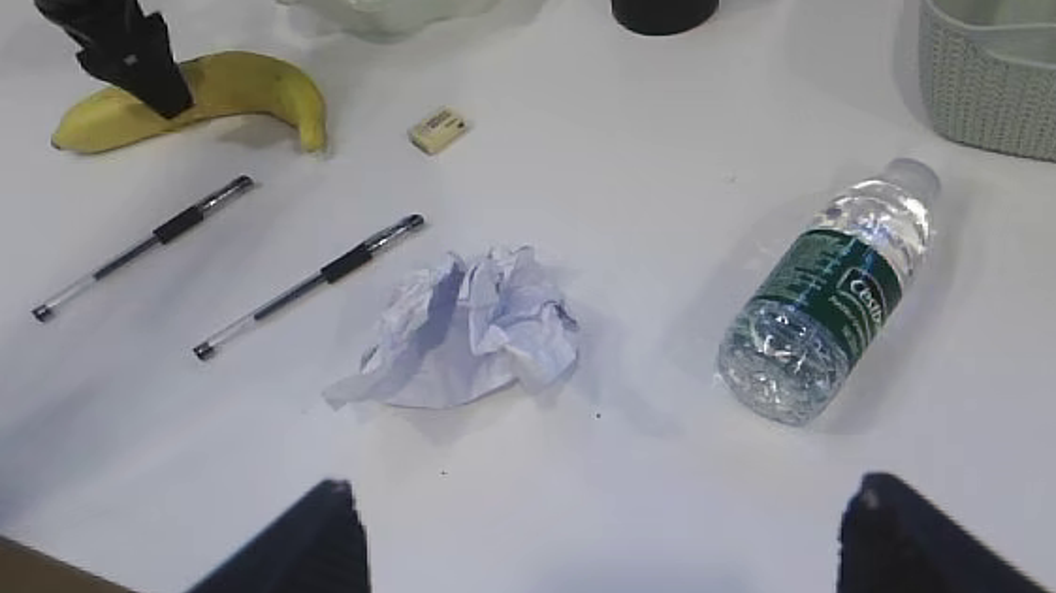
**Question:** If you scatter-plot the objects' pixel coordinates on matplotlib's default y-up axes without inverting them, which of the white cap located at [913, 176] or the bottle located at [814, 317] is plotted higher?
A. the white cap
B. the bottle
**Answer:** B.

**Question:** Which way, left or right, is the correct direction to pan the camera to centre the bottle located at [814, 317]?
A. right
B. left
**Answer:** A.

